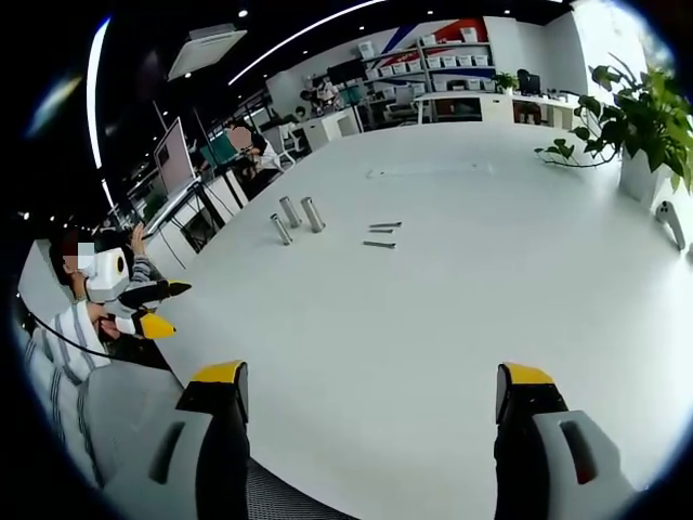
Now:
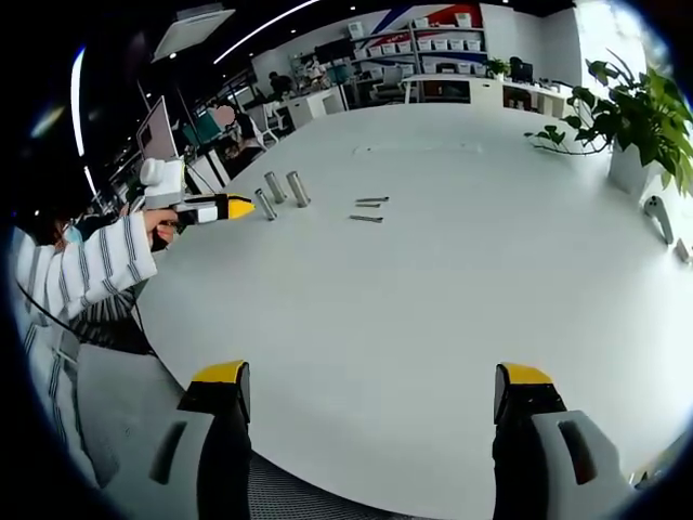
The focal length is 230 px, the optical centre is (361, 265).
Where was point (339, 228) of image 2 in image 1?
[353, 253]
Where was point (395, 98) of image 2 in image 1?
[408, 117]
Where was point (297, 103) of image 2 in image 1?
[312, 125]
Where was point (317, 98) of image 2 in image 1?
[332, 119]
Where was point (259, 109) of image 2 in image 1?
[275, 131]
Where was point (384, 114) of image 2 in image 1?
[398, 136]
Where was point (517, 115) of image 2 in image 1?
[527, 130]
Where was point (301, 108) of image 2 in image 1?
[316, 130]
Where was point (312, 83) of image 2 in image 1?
[326, 105]
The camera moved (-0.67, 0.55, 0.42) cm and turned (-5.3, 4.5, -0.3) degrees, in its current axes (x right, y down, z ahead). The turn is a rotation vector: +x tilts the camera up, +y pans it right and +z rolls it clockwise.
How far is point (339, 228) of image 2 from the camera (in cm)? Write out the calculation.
Match in image 1: (353, 253)
Lens distortion: small
Corrected for the turn = (353, 253) rotated by (5.3, -4.5, 0.3) degrees = (335, 231)
Shift in x = 335 - 339 = -4 px, too small to triangulate
Depth ≈ 32.6 cm
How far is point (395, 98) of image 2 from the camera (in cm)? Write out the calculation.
Match in image 1: (408, 117)
Lens distortion: too large to triangulate
Depth ≈ 386.1 cm
